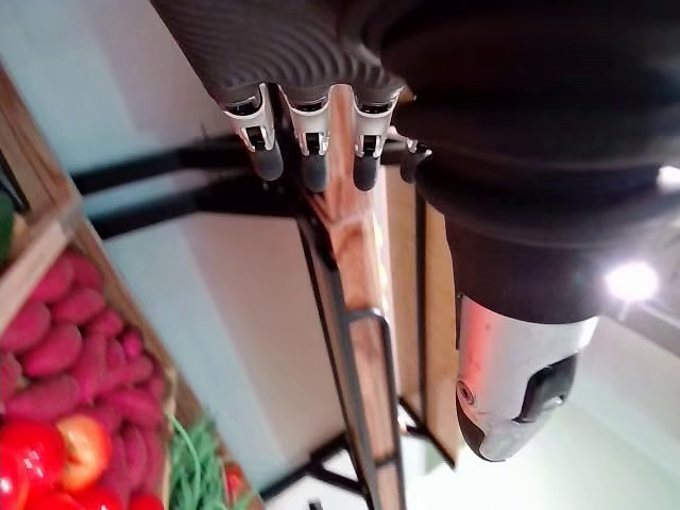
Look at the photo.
Operator: Depth check: which is nearer the camera, the spot at (357,166) or the spot at (471,199)?
Robot: That's the spot at (471,199).
Operator: What's the as-the-crow-flies distance from the spot at (357,166) to the spot at (465,179)?
Robot: About 10.5 centimetres apart.
Operator: Tell me the distance from the viewpoint to the spot at (465,179).
Robot: The depth is 6.8 centimetres.
Operator: what depth is the spot at (262,29) at
Robot: I'd estimate 6.5 centimetres.
